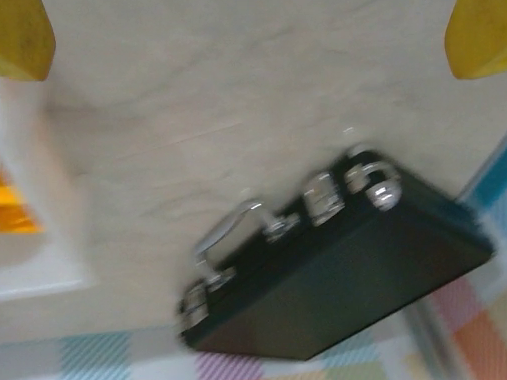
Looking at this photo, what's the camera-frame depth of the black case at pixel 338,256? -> In this image, the depth of the black case at pixel 338,256 is roughly 0.330 meters.
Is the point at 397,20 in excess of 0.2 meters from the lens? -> yes
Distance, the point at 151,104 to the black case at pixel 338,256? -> The point at 151,104 and the black case at pixel 338,256 are 0.192 meters apart.
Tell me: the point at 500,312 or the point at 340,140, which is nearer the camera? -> Weighing the point at 500,312 against the point at 340,140 for camera distance, the nearer is the point at 340,140.
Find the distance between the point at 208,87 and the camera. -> The range from the camera to the point at 208,87 is 0.264 meters.
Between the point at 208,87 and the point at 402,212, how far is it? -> The point at 402,212 and the point at 208,87 are 0.171 meters apart.
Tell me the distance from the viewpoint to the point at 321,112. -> The distance from the camera to the point at 321,112 is 0.298 meters.
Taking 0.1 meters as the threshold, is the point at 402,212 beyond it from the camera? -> yes
